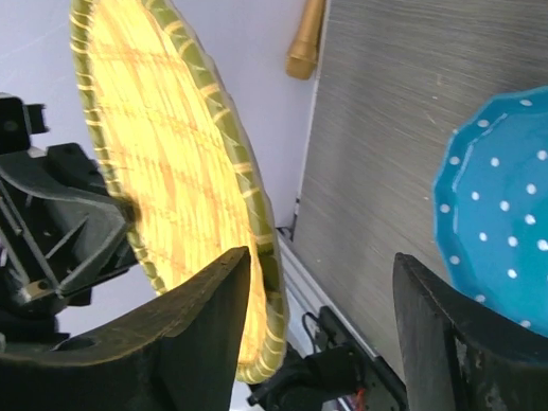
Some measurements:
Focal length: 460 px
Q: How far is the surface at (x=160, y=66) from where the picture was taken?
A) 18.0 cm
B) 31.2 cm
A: A) 18.0 cm
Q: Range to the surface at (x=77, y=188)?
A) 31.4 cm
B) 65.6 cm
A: A) 31.4 cm
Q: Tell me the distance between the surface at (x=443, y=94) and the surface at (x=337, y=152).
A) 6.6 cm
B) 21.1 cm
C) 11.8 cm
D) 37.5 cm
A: B) 21.1 cm
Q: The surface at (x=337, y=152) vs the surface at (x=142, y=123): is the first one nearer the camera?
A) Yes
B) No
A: B) No
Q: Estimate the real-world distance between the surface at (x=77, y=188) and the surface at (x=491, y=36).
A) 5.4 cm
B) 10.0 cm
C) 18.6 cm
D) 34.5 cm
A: D) 34.5 cm
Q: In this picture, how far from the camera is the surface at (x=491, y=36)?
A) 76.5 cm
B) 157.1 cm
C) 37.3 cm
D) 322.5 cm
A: C) 37.3 cm
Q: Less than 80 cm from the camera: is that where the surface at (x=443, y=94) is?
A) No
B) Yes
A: B) Yes
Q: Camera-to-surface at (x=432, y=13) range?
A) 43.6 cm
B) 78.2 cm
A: A) 43.6 cm
